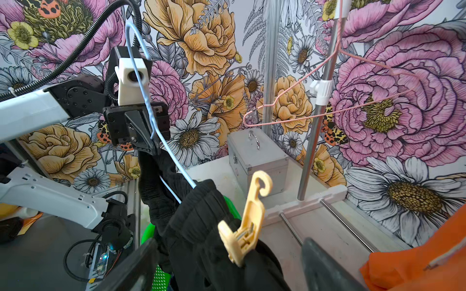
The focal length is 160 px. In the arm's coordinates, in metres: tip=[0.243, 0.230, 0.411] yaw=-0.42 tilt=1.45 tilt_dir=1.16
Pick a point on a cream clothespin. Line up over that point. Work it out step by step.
Cream clothespin: at (240, 241)
Spot straight below the gripper: (231, 258)
Offset right in the picture ≈ 0.007 m
Offset up in the picture ≈ 0.012 m
Picture right, in the arm's axes = (cos(yaw), sin(yaw)) = (cos(-0.42), sin(-0.42)) = (0.913, -0.408)
Picture up, in the arm's axes = (-sin(yaw), cos(yaw)) = (0.408, 0.913)
Move = offset right * picture right + offset up * picture up = 0.007 * (0.913, -0.408) + 0.012 * (0.408, 0.913) = (0.011, 0.008) m
Goal = tip + move = (0.243, 0.230) + (0.011, 0.008) = (0.254, 0.238) m
Length of the move = sqrt(0.011^2 + 0.008^2) = 0.014 m
Already lined up (within 0.02 m)? 0.014 < 0.02, so yes
